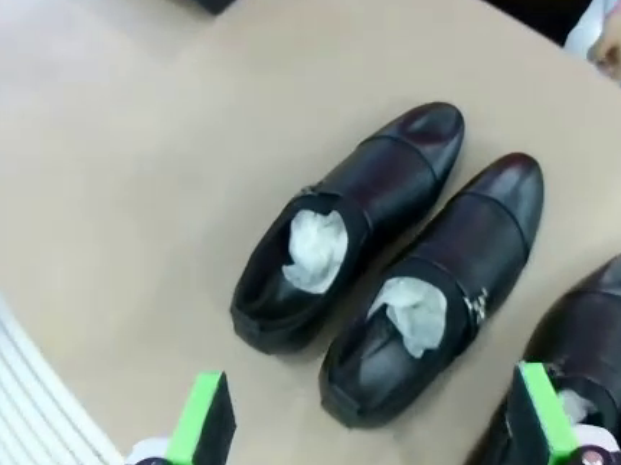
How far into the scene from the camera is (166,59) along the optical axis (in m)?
0.566

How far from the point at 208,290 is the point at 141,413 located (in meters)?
0.133

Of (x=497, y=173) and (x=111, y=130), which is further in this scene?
(x=111, y=130)

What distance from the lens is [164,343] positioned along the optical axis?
0.465 meters

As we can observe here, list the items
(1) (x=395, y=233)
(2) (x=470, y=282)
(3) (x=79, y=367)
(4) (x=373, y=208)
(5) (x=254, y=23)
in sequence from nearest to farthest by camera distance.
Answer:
1. (2) (x=470, y=282)
2. (4) (x=373, y=208)
3. (1) (x=395, y=233)
4. (3) (x=79, y=367)
5. (5) (x=254, y=23)

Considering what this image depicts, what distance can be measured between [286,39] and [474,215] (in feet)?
0.959

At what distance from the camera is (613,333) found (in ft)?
1.134

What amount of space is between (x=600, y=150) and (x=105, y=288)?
503 mm

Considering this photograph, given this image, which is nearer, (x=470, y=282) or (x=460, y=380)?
(x=470, y=282)

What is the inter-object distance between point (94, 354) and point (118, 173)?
189mm

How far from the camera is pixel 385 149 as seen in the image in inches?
17.00

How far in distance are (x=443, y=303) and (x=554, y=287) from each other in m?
0.141

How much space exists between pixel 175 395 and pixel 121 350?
0.070 m

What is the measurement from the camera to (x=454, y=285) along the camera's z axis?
0.346 metres

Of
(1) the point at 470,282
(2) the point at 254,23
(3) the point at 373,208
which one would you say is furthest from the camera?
(2) the point at 254,23

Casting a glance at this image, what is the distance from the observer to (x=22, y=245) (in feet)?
1.728

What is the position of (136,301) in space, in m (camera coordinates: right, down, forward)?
(-0.168, 0.066, 0.482)

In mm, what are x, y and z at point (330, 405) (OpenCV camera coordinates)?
(13, 122, 356)

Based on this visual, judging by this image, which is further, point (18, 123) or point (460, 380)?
point (18, 123)

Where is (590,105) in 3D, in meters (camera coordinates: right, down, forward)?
(0.279, -0.129, 0.463)

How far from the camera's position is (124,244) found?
503mm

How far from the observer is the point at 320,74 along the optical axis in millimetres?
523

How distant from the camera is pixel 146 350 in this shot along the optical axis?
1.529ft
